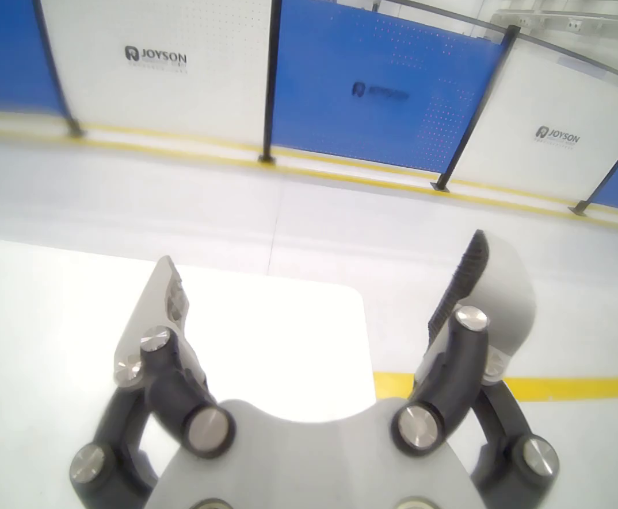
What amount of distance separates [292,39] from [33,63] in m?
1.782

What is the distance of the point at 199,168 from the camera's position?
1.886 metres

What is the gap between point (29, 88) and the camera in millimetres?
1854

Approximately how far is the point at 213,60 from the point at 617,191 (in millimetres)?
3523

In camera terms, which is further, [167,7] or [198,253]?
[167,7]

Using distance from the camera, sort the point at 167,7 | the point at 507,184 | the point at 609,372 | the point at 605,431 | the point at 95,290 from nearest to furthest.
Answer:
the point at 95,290 → the point at 605,431 → the point at 609,372 → the point at 167,7 → the point at 507,184

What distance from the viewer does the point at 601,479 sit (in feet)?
2.861

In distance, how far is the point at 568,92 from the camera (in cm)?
170.2

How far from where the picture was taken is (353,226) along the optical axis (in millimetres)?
1654

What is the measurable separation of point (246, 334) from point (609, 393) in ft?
5.484

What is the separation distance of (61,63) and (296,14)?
1617 mm

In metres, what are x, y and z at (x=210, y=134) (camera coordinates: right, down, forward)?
(-0.738, -0.898, 2.055)

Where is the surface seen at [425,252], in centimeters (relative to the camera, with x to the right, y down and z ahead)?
(67.5, -0.9, 156.9)

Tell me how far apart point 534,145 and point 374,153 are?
1.276 metres

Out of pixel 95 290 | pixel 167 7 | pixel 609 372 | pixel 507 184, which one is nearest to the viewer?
pixel 95 290

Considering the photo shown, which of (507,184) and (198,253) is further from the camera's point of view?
(507,184)

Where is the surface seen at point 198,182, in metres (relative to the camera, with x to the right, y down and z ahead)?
(-0.702, -0.456, 1.768)

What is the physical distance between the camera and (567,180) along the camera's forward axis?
7.107 feet

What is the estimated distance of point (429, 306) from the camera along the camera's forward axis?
1300 millimetres

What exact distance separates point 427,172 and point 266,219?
1422 mm

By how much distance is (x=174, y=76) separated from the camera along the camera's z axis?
179.4 cm

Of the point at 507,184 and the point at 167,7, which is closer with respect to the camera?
the point at 167,7

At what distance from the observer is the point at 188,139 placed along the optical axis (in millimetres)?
2092
